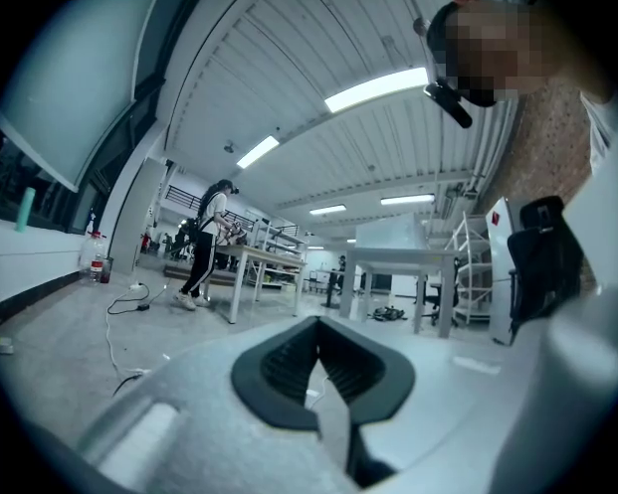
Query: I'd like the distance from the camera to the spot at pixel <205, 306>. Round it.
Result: approx. 56in
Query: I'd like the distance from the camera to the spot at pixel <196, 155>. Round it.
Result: approx. 105in
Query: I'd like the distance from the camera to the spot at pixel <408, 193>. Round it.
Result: approx. 121in
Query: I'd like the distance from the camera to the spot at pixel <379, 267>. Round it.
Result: approx. 51in
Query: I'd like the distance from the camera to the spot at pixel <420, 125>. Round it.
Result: approx. 58in
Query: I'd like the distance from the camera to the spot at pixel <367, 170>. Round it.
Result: approx. 106in
